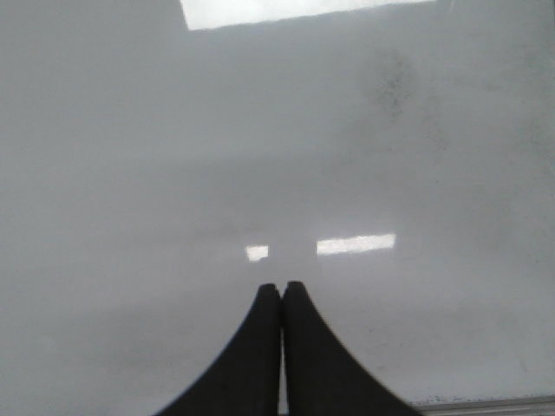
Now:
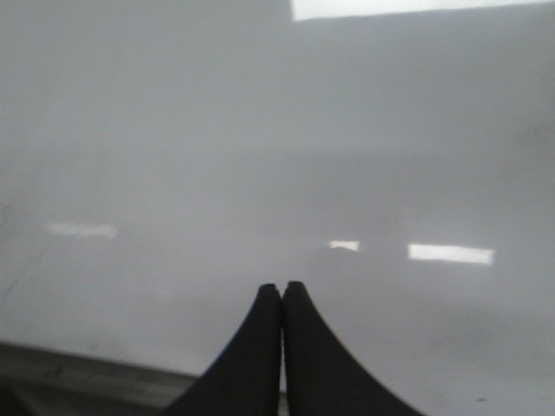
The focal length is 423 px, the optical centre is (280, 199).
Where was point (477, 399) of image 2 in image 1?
hidden
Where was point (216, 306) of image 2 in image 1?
[87, 339]
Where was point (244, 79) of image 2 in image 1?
[87, 100]
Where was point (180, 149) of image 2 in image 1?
[27, 180]
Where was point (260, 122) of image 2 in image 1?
[111, 142]
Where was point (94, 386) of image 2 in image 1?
out of view
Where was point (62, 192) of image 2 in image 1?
out of view
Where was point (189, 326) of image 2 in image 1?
[60, 365]
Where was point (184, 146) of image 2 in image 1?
[30, 176]
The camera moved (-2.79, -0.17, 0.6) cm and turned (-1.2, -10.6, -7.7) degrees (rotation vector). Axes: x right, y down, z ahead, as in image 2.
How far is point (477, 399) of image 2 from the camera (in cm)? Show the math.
In image 1: hidden, so can't triangulate
Depth by eye ≈ 18.1 cm
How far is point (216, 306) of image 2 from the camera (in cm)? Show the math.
In image 1: (87, 339)
Lens distortion: small
Corrected for the turn = (87, 339) rotated by (1.2, 10.6, 7.7) degrees = (161, 300)
Shift in x = 161 − 216 = -55 px
Pixels from centre = 161 − 280 = -119 px
Depth = (focal length × move right − pixels from centre × move ahead) ÷ shift = (423 × (-2.79) − (-119) × 0.6) ÷ (-55) = (-1180.17 − (-71.4)) ÷ (-55) = -1108.77 ÷ (-55) = 20.2 cm
